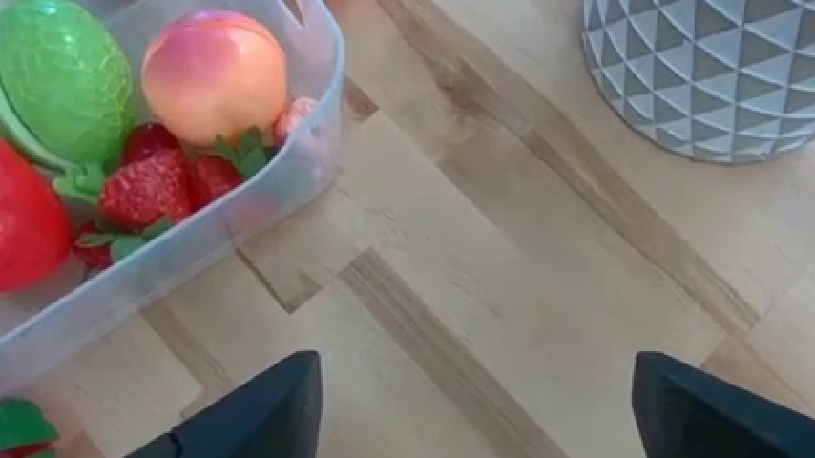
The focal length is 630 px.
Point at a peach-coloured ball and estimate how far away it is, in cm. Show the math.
Pixel: (214, 73)
Endpoints: (144, 91), (284, 63)
Span in the image = sqrt((284 - 144)^2 + (91 - 63)^2) = 143 px
Actual span ≈ 5.2 cm
Distance from the camera = focal length * actual span / span in the image = 630 * 5.2 / 143 = 22.9 cm
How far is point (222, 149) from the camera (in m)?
0.232
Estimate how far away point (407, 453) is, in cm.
24.2
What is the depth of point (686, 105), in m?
0.237
